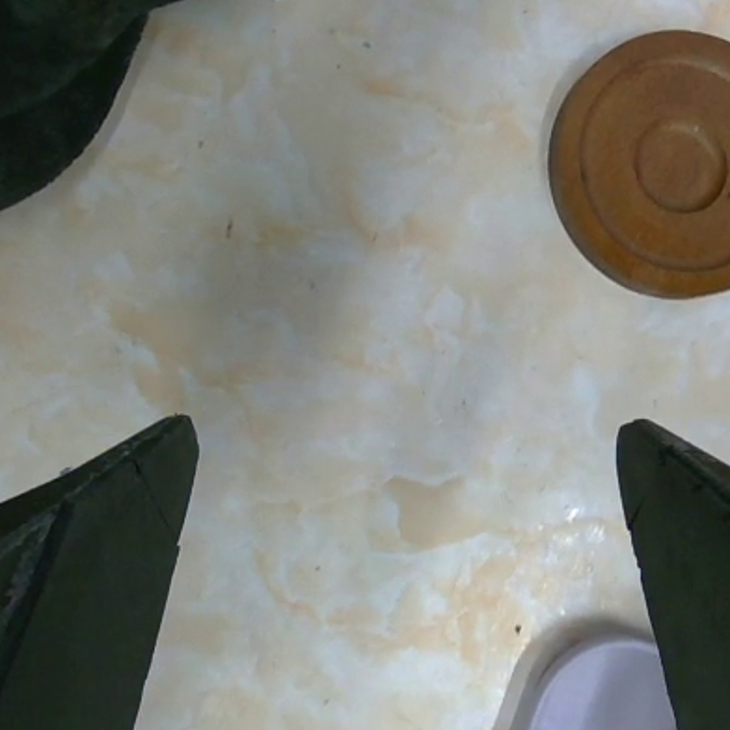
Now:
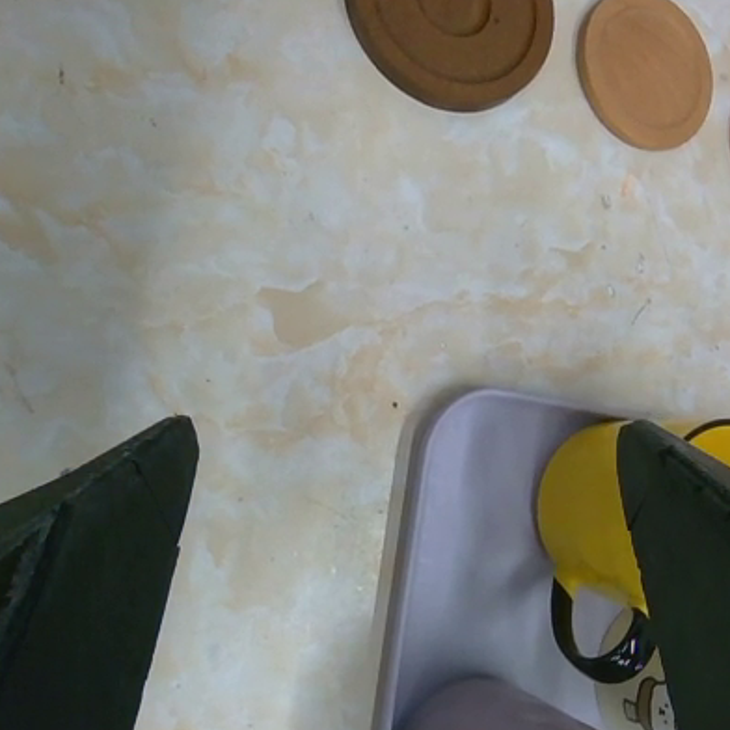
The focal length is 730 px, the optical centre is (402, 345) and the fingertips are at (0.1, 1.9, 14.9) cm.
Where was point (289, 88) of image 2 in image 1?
[466, 256]
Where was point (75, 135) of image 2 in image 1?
[231, 292]
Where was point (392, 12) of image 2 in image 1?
[600, 179]
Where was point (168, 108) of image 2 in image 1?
[330, 270]
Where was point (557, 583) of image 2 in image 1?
out of view
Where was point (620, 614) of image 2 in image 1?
out of view
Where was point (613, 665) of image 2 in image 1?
out of view
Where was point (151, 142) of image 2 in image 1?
[306, 305]
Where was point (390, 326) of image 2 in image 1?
[529, 539]
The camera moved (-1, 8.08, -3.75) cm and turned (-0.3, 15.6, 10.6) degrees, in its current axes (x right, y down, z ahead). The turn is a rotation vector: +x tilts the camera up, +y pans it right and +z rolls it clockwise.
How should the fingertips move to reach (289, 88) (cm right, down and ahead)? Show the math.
Match in image 1: (466, 256)
Lens distortion: small
Corrected for the turn = (466, 256) rotated by (0.3, -15.6, -10.6) degrees = (248, 259)
Parallax in y = 259 - 88 = 171 px
Pixels from centre = 259 - 345 = -86 px
Depth = (focal length × move down - pixels from centre × move ahead) / parallax = (730 × 8.08 - (-86) × (-3.75)) / 171 = (5898.4 - 322.5) / 171 = 5575.9 / 171 = 32.6 cm
Right of the camera = (x - centre x) × depth / focal length = (289 - 402) × 32.6 / 730 = -5.0 cm
Down from the camera = (y - centre y) × depth / focal length = (88 - 345) × 32.6 / 730 = -11.5 cm
Offset = (right, down, depth) - fingertips = (-5.0, -11.5, 32.6) - (0.1, 1.9, 14.9) = (-5.1, -13.4, 17.7) cm
Would closing now pinch that exact spot? no
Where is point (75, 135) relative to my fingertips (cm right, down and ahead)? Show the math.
Match in image 1: (231, 292)
Lens distortion: small
Corrected for the turn = (231, 292) rotated by (0.3, -15.6, -10.6) degrees = (-6, 338)
Parallax in y = 338 - 135 = 203 px
Pixels from centre = 338 - 345 = -7 px
Depth = (focal length × move down - pixels from centre × move ahead) / parallax = (730 × 8.08 - (-7) × (-3.75)) / 203 = (5898.4 - 26.25) / 203 = 5872.15 / 203 = 28.9 cm
Right of the camera ≈ -13.1 cm
Down from the camera ≈ -8.4 cm
Offset = (right, down, depth) - fingertips = (-13.1, -8.4, 28.9) - (0.1, 1.9, 14.9) = (-13.2, -10.3, 14.0) cm
Would closing now pinch that exact spot? no
